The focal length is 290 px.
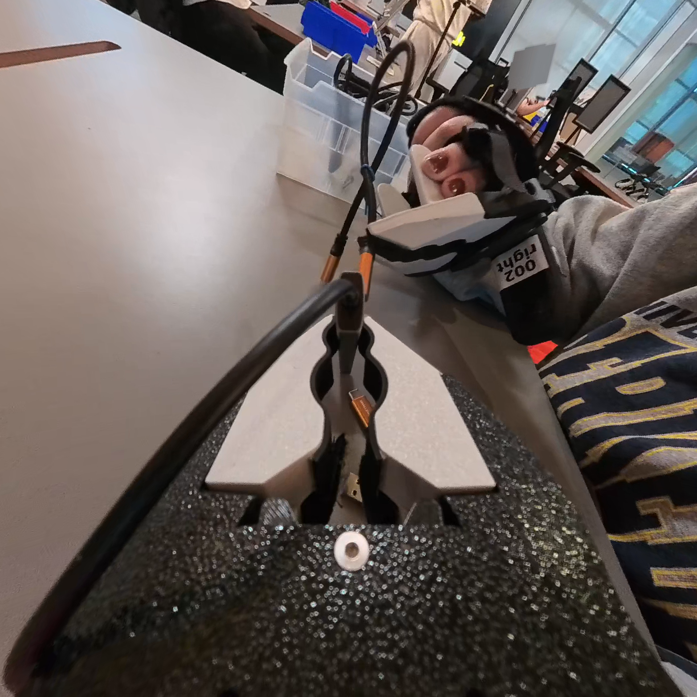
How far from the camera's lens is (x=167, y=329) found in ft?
0.591

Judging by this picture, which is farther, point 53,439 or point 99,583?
point 53,439

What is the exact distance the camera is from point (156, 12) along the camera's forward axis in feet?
4.448

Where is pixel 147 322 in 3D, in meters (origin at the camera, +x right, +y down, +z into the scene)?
(-0.122, -0.016, 0.178)

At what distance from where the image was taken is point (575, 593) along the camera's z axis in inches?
1.89

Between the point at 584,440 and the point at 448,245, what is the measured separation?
215 mm

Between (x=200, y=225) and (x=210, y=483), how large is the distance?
9.66 inches

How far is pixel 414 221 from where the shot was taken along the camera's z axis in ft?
0.464

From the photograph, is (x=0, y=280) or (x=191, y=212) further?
(x=191, y=212)

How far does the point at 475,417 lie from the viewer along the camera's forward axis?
8.0cm

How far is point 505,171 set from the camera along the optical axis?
166 mm

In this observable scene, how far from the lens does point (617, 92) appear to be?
2251mm

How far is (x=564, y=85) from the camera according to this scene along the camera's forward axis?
2231 mm

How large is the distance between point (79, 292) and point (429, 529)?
22.1 cm

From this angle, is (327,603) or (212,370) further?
(212,370)

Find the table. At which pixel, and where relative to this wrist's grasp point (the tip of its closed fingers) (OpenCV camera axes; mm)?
(151, 188), offset (-169, -122, 99)

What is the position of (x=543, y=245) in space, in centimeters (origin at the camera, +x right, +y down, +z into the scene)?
(14.8, -7.8, 22.1)

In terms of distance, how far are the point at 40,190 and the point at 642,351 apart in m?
0.498
